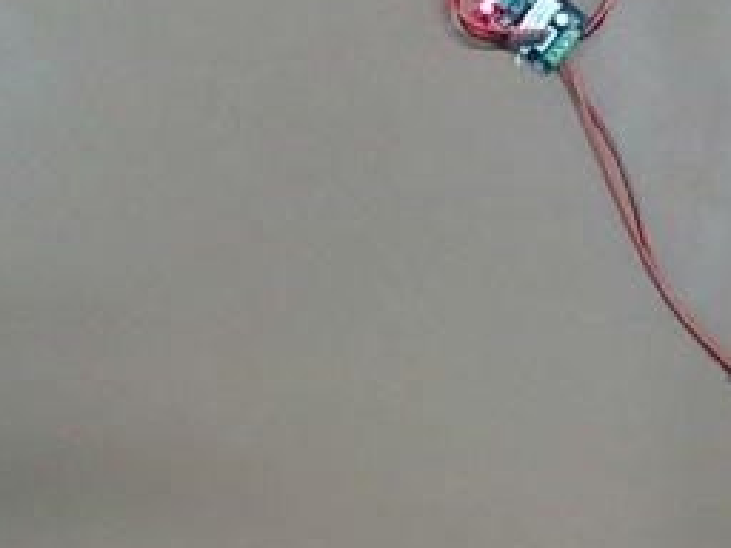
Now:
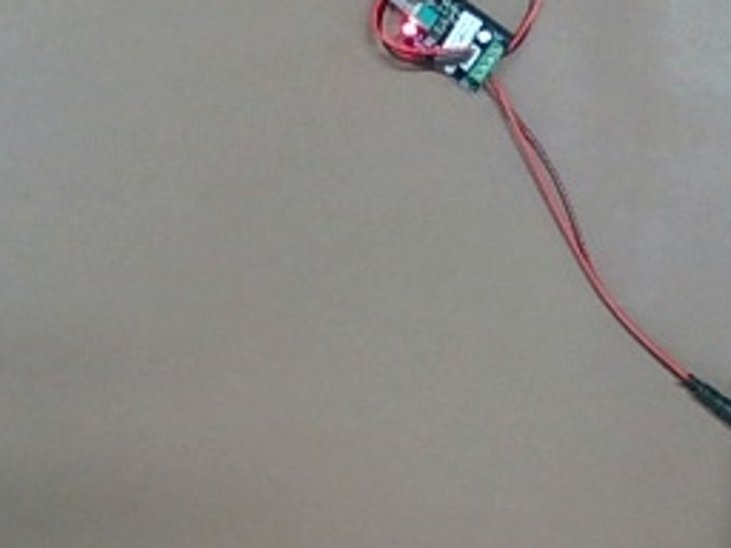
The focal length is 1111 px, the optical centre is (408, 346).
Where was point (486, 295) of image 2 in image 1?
[545, 279]
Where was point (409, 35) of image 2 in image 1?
[486, 13]
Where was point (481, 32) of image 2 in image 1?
[558, 15]
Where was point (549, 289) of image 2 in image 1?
[608, 277]
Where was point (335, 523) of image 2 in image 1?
[378, 499]
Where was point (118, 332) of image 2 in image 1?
[172, 295]
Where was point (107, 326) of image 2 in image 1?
[161, 288]
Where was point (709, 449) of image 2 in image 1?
out of view
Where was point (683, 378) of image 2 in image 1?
out of view
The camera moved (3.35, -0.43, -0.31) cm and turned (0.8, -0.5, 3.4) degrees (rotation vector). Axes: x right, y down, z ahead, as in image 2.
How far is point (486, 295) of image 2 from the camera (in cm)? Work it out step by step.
Match in image 1: (545, 279)
Lens distortion: small
Corrected for the turn = (545, 279) rotated by (-0.8, 0.5, -3.4) degrees = (551, 286)
Disparity in x = 551 − 486 = 65 px
Pixels from centre = 551 − 408 = 143 px
Depth = (focal length × move right − pixels from centre × move ahead) / disparity = (1111 × 3.35 − 143 × (-0.31)) / 65 = (3721.85 − (-44.33)) / 65 = 3766.18 / 65 = 57.9 cm
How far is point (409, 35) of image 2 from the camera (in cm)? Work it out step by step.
Match in image 1: (486, 13)
Lens distortion: small
Corrected for the turn = (486, 13) rotated by (-0.8, 0.5, -3.4) degrees = (476, 25)
Disparity in x = 476 − 409 = 67 px
Pixels from centre = 476 − 408 = 68 px
Depth = (focal length × move right − pixels from centre × move ahead) / disparity = (1111 × 3.35 − 68 × (-0.31)) / 67 = (3721.85 − (-21.08)) / 67 = 3742.93 / 67 = 55.9 cm
